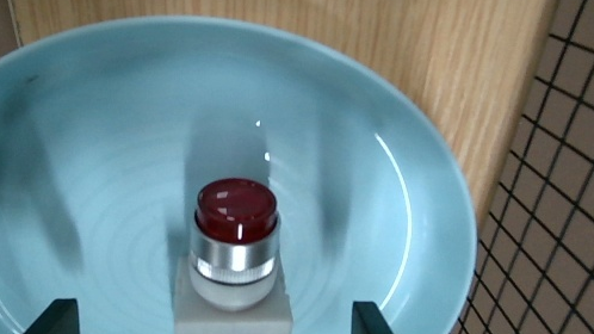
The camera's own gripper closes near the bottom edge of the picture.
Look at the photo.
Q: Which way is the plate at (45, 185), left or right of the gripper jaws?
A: The plate? left.
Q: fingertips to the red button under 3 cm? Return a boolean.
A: False
